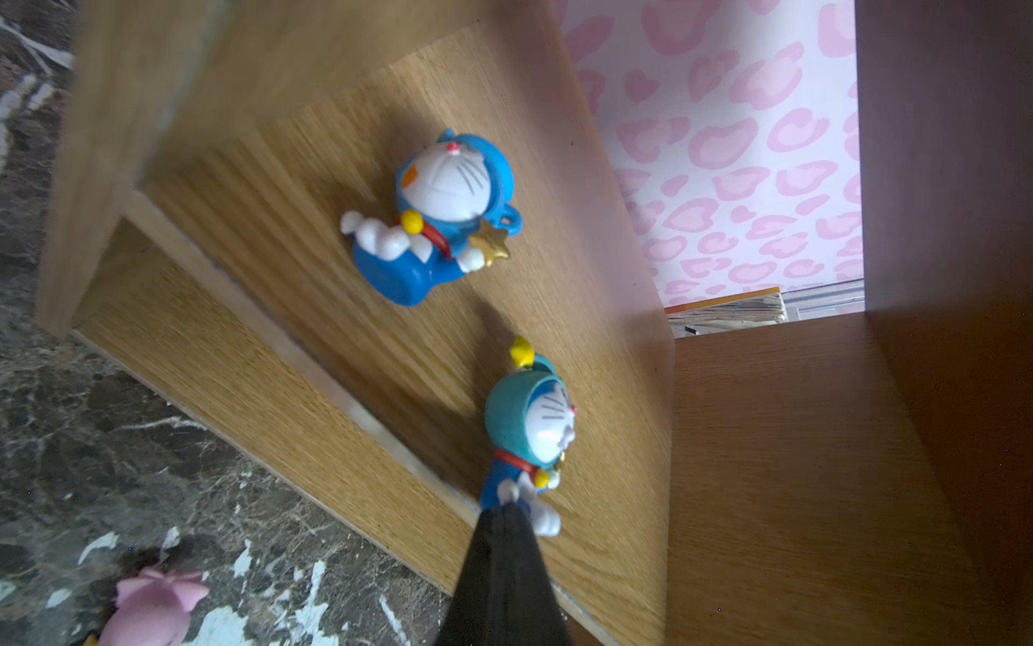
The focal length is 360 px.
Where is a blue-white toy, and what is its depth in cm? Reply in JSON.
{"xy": [453, 184], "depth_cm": 8.7}
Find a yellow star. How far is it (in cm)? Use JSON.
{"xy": [489, 238], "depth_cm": 8.9}
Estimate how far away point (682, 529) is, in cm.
26.2
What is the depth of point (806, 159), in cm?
44.6
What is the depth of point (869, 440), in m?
0.236
